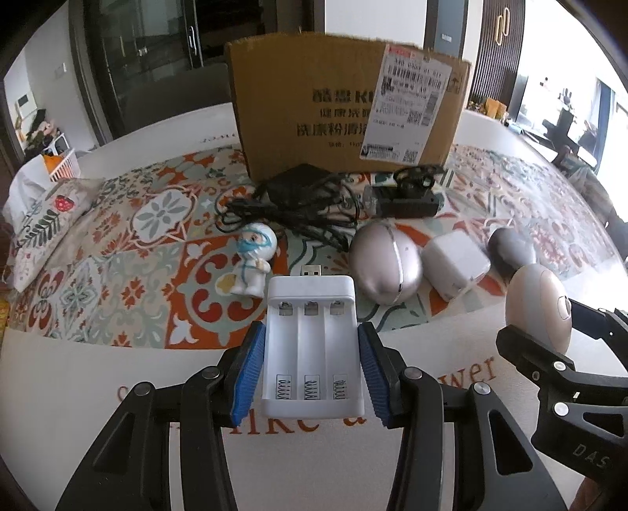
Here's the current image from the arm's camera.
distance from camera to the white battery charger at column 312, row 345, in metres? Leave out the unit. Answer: 0.114
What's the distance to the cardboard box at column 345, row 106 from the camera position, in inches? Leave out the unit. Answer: 7.2
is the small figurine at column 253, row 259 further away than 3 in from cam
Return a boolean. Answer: True
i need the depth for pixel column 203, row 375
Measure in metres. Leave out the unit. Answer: 0.073
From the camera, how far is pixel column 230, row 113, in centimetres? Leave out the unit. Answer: 42.3
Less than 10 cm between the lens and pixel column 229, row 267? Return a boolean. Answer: False
